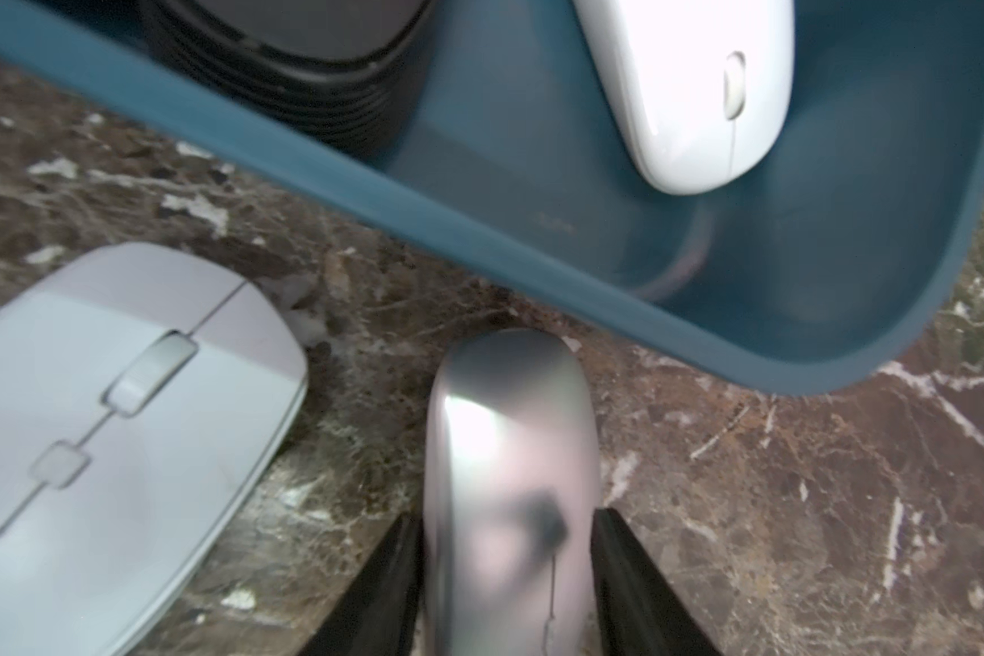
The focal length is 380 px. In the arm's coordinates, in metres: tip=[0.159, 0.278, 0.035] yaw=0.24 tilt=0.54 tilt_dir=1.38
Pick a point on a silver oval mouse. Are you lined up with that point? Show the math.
Silver oval mouse: pixel (513, 489)
Going straight down, the gripper lands at: (506, 534)
Offset right in the image ~ 0.001 m
Offset up in the image ~ 0.011 m
Image right, in the arm's axes = (cos(yaw), sin(yaw)) = (cos(0.24), sin(0.24)) = (0.971, 0.238)
Image up, in the arm's axes = (-sin(yaw), cos(yaw)) = (-0.238, 0.971)
Move = offset right * image right + offset up * image up = 0.001 * (0.971, 0.238) + 0.011 * (-0.238, 0.971) = (-0.002, 0.011) m
Target = tip + move = (0.159, 0.278) + (-0.002, 0.011) = (0.157, 0.289) m
Length of the move = sqrt((-0.002)**2 + 0.011**2) = 0.011 m
Lined up (within 0.02 m)? 0.011 < 0.02, so yes
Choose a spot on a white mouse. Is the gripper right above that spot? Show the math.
White mouse: pixel (691, 39)
Going straight down, the gripper lands at: (506, 534)
Offset right in the image ~ 0.049 m
Offset up in the image ~ 0.122 m
Image right, in the arm's axes = (cos(yaw), sin(yaw)) = (cos(0.24), sin(0.24)) = (0.971, 0.238)
Image up, in the arm's axes = (-sin(yaw), cos(yaw)) = (-0.238, 0.971)
Move = offset right * image right + offset up * image up = 0.049 * (0.971, 0.238) + 0.122 * (-0.238, 0.971) = (0.019, 0.130) m
Target = tip + move = (0.159, 0.278) + (0.019, 0.130) = (0.178, 0.408) m
Length of the move = sqrt(0.019**2 + 0.130**2) = 0.131 m
Lined up (within 0.02 m)? 0.131 >= 0.02, so no
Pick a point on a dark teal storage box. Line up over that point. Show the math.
Dark teal storage box: pixel (509, 183)
Going straight down, the gripper lands at: (506, 534)
Offset right in the image ~ 0.006 m
Offset up in the image ~ 0.090 m
Image right, in the arm's axes = (cos(yaw), sin(yaw)) = (cos(0.24), sin(0.24)) = (0.971, 0.238)
Image up, in the arm's axes = (-sin(yaw), cos(yaw)) = (-0.238, 0.971)
Move = offset right * image right + offset up * image up = 0.006 * (0.971, 0.238) + 0.090 * (-0.238, 0.971) = (-0.016, 0.089) m
Target = tip + move = (0.159, 0.278) + (-0.016, 0.089) = (0.143, 0.367) m
Length of the move = sqrt((-0.016)**2 + 0.089**2) = 0.090 m
Lined up to begin with (within 0.02 m)? 0.090 >= 0.02, so no
